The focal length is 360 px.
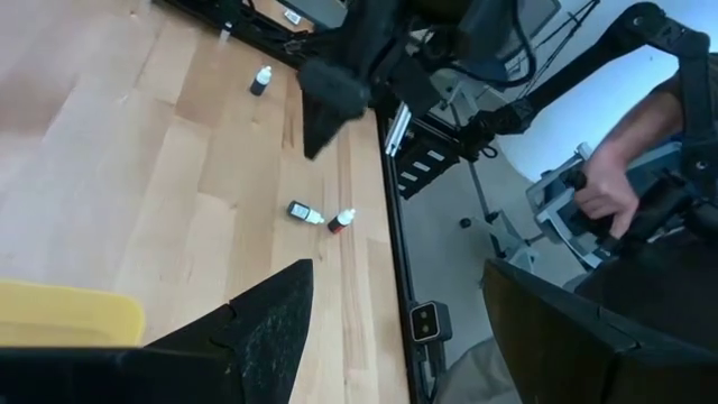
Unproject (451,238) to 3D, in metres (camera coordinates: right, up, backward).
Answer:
(0.513, -0.187, -2.088)

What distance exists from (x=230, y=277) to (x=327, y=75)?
9.21 inches

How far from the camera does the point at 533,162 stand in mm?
3146

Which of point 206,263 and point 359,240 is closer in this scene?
point 206,263

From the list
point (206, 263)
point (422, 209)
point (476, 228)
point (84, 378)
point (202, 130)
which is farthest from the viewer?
point (476, 228)

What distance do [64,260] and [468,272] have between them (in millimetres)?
1934

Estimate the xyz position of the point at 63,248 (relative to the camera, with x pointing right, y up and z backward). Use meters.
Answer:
(-0.255, -0.036, -0.307)

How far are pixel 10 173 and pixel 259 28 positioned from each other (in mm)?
421

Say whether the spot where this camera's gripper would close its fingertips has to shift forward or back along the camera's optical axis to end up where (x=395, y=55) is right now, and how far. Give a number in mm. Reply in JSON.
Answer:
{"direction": "forward", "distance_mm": 208}

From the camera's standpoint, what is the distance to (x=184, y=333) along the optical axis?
0.197ft

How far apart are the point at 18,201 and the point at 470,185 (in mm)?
2518

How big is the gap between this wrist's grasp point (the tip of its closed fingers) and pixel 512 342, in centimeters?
3.7

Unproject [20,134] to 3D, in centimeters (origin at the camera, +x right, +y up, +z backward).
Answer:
(-31.5, 6.6, -33.2)

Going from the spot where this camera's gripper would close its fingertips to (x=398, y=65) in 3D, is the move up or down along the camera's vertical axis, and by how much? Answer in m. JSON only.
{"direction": "up", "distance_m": 0.147}

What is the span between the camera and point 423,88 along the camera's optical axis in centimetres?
33.4

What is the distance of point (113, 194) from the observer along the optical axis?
35.3 centimetres

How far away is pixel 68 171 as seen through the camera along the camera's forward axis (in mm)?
340

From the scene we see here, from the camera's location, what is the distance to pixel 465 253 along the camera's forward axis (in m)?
2.08

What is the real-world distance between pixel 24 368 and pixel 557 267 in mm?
2688

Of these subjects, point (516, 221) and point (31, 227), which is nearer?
point (31, 227)

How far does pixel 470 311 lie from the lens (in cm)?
184.6

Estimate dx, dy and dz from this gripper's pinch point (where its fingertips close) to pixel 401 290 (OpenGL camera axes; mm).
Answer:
(45, -100, -406)

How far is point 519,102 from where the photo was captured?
0.73 metres

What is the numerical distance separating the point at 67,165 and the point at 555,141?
3320mm

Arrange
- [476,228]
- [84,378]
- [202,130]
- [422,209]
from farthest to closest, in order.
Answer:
[476,228], [422,209], [202,130], [84,378]

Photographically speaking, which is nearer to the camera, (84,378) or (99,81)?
(84,378)

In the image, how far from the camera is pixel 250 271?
1.308 feet
